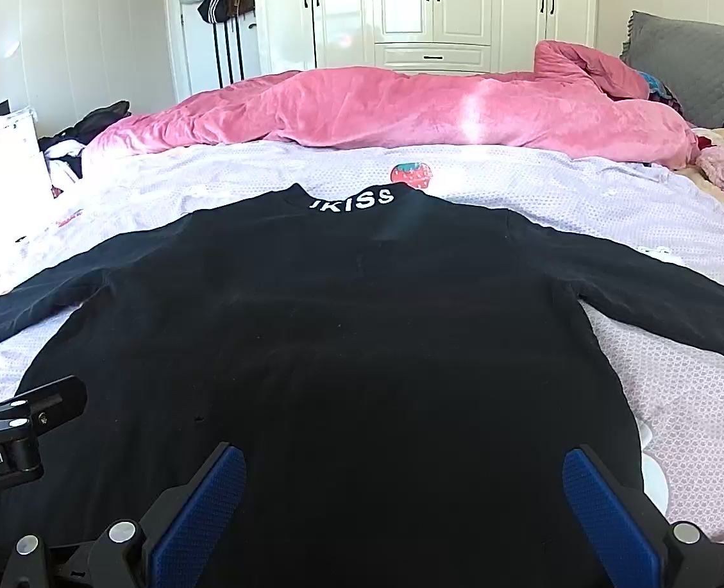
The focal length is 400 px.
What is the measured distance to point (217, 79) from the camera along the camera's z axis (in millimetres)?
2964

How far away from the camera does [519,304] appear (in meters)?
0.258

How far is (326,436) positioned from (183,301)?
19.0cm

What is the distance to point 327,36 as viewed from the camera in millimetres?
2279

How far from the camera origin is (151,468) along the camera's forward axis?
6.92 inches

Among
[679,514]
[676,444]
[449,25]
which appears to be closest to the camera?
[679,514]

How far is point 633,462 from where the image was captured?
0.147 metres

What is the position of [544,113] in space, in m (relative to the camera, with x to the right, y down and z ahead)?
(0.285, -0.304, 0.545)

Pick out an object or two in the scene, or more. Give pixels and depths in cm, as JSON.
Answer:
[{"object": "pink duvet", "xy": [408, 109], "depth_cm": 57.2}]

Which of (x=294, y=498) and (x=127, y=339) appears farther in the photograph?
(x=127, y=339)

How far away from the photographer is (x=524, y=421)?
0.591 feet

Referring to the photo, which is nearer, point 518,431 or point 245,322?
point 518,431

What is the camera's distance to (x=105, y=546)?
56 millimetres

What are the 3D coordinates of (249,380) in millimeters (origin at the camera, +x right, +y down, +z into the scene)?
(-67, 49, 221)

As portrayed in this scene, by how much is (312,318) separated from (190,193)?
375mm

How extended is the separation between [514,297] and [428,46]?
2.675m

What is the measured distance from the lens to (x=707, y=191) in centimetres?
56.8

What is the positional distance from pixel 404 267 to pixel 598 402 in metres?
0.186
